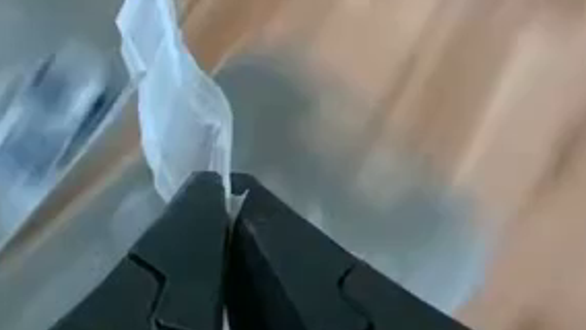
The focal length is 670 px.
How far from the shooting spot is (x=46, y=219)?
0.279 metres

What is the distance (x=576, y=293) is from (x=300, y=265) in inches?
13.60

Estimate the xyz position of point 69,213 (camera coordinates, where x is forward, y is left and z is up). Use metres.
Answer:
(0.285, 0.098, -0.022)

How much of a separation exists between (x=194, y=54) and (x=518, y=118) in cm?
19.4

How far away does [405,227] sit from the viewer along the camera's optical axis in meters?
0.320

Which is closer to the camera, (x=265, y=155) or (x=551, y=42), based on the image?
(x=265, y=155)

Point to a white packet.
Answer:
[170, 77]

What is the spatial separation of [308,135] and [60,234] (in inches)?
4.88

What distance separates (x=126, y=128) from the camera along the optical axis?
311mm

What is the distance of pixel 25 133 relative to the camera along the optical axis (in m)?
0.328

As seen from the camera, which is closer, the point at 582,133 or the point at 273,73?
the point at 273,73

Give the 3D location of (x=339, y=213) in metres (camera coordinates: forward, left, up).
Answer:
(0.349, -0.021, -0.023)

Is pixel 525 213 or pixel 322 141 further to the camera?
pixel 525 213

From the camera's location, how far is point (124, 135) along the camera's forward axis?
312mm

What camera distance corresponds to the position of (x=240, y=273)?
89 mm

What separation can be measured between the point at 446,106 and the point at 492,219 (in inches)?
2.75

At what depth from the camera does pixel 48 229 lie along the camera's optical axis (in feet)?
0.911

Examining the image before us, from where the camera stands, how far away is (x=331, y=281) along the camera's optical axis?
0.074m
